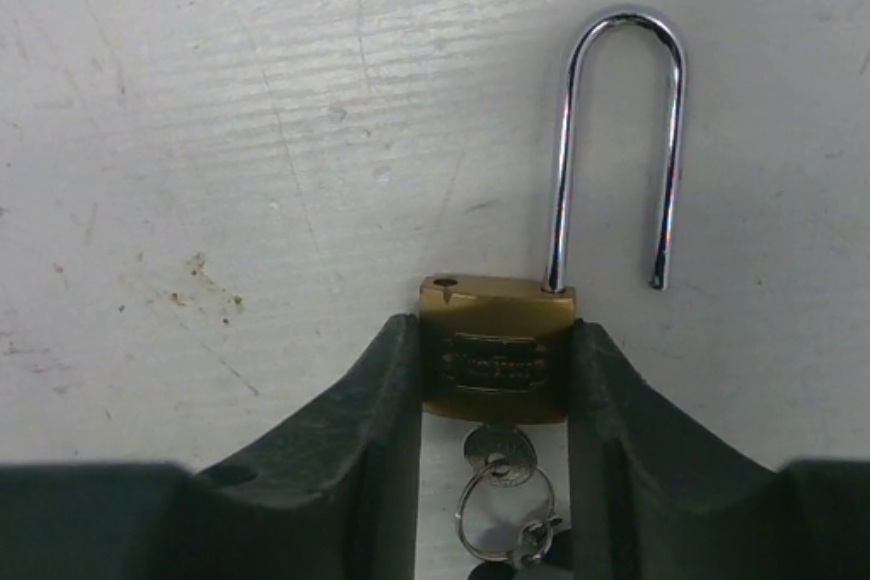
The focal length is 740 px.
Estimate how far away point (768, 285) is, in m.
0.15
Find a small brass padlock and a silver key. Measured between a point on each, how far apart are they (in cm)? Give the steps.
Small brass padlock: pixel (495, 321), depth: about 14.0 cm
Silver key: pixel (500, 451), depth: about 15.5 cm
Difference in the image plane: about 2.9 cm
Depth difference = 15.5 - 14.0 = 1.5 cm
Total distance = sqrt(difference in the image plane^2 + depth difference^2) = sqrt(2.9^2 + 1.5^2) = 3.3 cm
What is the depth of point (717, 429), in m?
0.15
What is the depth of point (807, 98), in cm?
13.9
